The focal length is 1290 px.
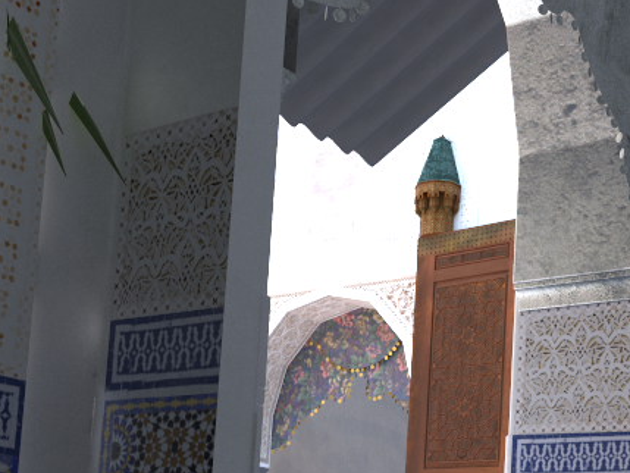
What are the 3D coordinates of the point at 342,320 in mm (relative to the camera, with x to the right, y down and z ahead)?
(133, 403, 6180)

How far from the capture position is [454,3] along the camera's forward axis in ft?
10.4

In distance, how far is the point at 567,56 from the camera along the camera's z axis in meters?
2.59

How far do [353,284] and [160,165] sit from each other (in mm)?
4151

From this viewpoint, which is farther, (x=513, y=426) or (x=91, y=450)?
(x=513, y=426)

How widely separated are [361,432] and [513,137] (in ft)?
11.2

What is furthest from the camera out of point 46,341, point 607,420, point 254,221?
point 607,420

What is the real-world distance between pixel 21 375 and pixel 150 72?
0.46 metres

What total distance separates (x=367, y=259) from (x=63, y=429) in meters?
4.20

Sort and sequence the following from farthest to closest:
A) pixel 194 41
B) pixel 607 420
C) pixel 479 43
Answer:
1. pixel 479 43
2. pixel 607 420
3. pixel 194 41

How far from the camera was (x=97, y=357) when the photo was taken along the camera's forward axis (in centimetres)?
171

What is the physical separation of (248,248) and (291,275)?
4.55 m

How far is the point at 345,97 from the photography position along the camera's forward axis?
130 inches

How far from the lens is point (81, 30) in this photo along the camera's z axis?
70.1 inches

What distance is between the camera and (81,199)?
1.74 meters

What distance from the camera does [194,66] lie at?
5.72 ft

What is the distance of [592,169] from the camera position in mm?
2547

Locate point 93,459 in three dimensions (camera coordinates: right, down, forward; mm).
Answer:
(-295, 293, 1678)

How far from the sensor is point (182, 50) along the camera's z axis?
1.77 meters

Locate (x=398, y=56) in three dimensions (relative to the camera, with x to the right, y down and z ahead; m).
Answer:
(0.20, -0.42, 3.24)

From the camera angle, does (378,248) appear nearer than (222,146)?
No

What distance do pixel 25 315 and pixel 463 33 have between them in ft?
6.23

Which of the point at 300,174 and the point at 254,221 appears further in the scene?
the point at 300,174
